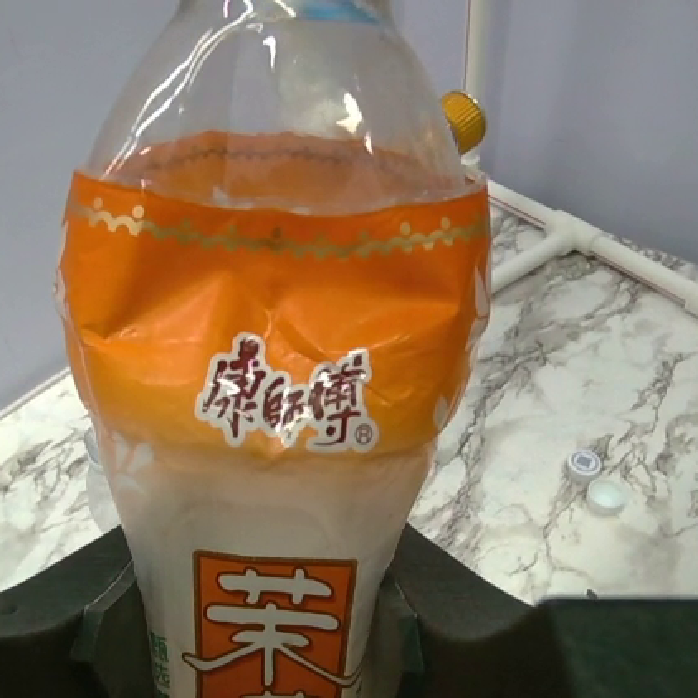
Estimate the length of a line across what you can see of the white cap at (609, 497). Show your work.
True size ≈ 3.6 cm
Edge pixels: (586, 497), (627, 497)
Apparent size = 627 - 586 = 41 px
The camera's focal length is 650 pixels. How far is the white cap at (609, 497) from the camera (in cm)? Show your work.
Distance from the camera = focal length * true size / apparent size = 650 * 3.6 / 41 = 57.1 cm
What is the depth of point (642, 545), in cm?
53.7
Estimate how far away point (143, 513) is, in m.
0.080
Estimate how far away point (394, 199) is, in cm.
7.4
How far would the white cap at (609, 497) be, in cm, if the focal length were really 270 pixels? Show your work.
Distance from the camera = focal length * true size / apparent size = 270 * 3.6 / 41 = 23.7 cm
